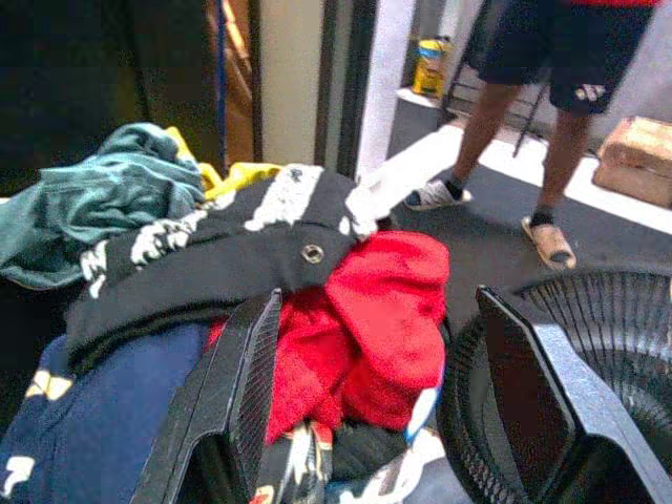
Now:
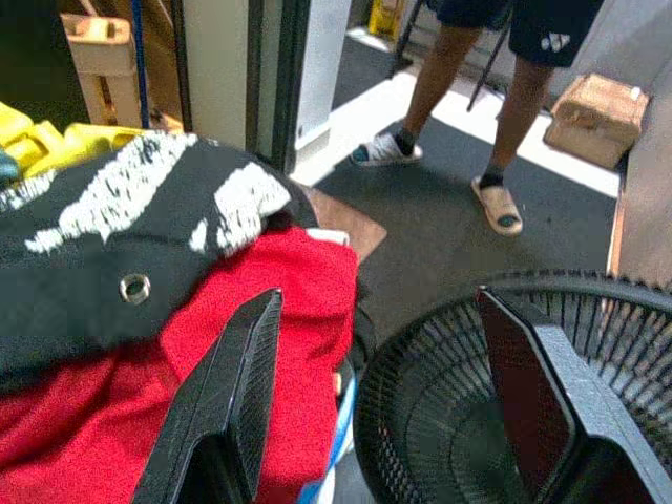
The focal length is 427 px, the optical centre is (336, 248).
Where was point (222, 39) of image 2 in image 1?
[294, 103]
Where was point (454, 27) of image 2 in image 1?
[495, 83]
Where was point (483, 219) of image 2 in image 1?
[535, 256]
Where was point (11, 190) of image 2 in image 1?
[209, 203]
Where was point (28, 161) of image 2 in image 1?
[203, 189]
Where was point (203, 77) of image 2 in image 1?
[276, 136]
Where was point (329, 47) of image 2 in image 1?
[385, 106]
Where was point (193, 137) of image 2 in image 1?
[320, 167]
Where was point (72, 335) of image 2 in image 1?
[277, 280]
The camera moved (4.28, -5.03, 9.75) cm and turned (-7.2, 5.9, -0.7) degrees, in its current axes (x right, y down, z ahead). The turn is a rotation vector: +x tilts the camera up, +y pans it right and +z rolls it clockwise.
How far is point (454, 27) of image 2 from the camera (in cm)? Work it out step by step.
Match in image 1: (495, 83)
Lens distortion: small
Without the rotation = (495, 83) rotated by (7.2, -5.9, 0.7) degrees = (457, 26)
Shift in x = 457 − 454 = 3 px, too small to triangulate
Depth ≈ 105.1 cm
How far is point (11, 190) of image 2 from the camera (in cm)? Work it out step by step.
Match in image 1: (209, 203)
Lens distortion: small
Without the rotation = (209, 203) rotated by (7.2, -5.9, 0.7) degrees = (157, 143)
Shift in x = 157 − 11 = 146 px
Pixels from centre = 157 − 336 = -179 px
Depth = (focal length × move right − pixels from centre × move ahead) ÷ shift = (427 × 4.28 − (-179) × 9.75) ÷ 146 = (1827.56 − (-1745.25)) ÷ 146 = 3572.81 ÷ 146 = 24.5 cm
